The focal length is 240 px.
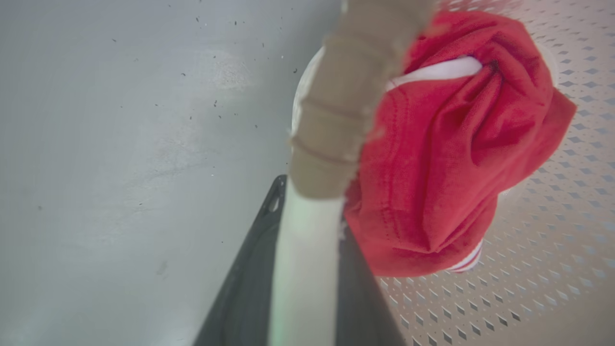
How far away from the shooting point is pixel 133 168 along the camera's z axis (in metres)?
0.195

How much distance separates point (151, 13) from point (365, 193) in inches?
7.47

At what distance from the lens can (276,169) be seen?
0.209 metres

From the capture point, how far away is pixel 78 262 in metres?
0.223

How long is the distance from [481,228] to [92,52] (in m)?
0.295

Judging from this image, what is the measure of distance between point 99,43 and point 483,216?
0.943 feet

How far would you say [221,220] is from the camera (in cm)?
22.1

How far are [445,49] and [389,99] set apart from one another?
0.039m

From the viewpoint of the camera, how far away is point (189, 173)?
0.659ft

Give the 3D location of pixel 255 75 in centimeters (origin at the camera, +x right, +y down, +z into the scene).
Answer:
(-3.9, -6.9, 18.0)

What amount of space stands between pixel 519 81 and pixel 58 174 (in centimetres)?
33.0

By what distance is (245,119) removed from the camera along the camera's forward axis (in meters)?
0.191

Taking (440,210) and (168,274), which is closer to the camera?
(440,210)

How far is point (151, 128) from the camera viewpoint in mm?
188

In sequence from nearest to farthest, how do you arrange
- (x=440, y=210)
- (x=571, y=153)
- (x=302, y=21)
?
(x=440, y=210) < (x=302, y=21) < (x=571, y=153)

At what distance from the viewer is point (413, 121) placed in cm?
12.7

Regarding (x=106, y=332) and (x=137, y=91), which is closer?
(x=137, y=91)

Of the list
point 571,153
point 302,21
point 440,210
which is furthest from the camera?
point 571,153

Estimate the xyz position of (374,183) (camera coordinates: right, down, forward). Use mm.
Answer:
(38, 10, 134)

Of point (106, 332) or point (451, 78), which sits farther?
point (106, 332)

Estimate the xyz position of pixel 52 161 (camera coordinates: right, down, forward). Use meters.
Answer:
(-0.213, -0.004, 0.187)

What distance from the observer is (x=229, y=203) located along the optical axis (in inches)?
8.48

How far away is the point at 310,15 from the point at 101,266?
29.9 cm
